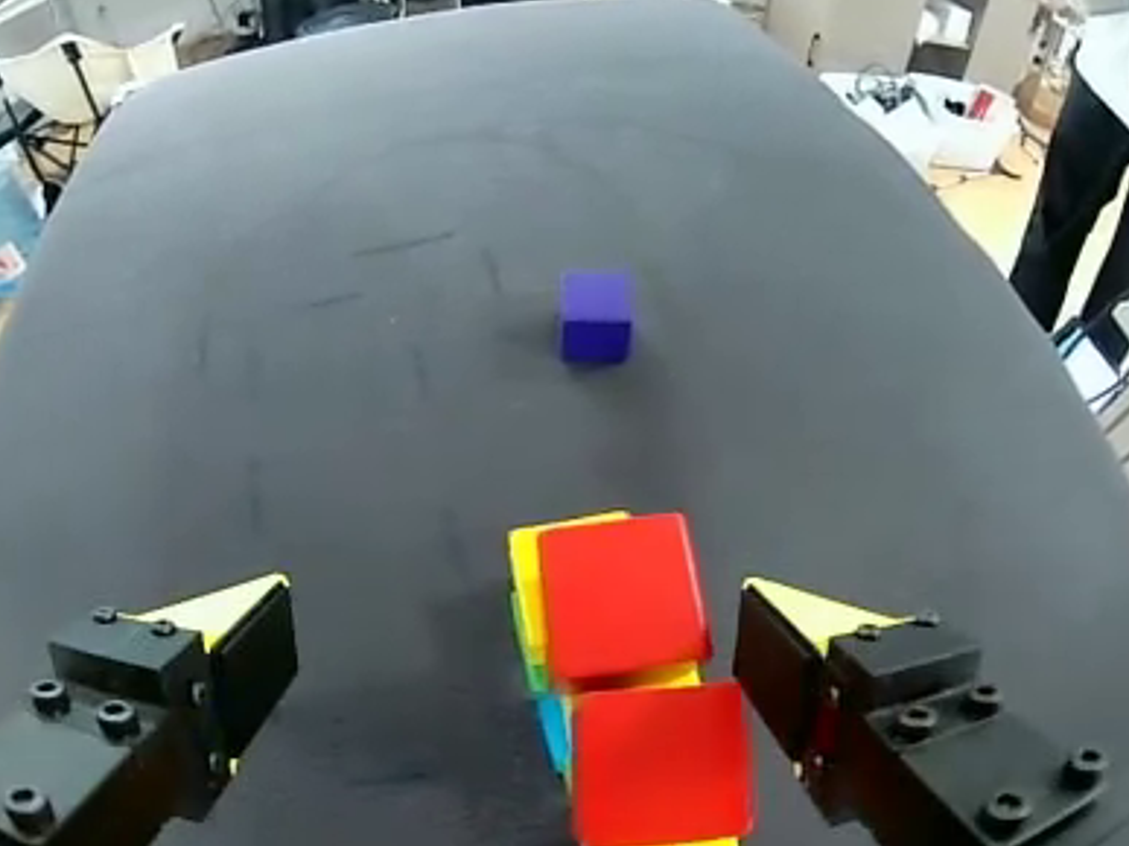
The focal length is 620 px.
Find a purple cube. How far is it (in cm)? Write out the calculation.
Location: (596, 299)
Opposite edges: (596, 272), (596, 363)
Apparent span = 363 - 272 = 91 px
True span ≈ 4.2 cm
Depth = focal length * true span / apparent span = 620 * 4.2 / 91 = 28.6 cm
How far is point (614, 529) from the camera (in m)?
0.12
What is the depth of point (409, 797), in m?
0.18
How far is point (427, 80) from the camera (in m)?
0.47
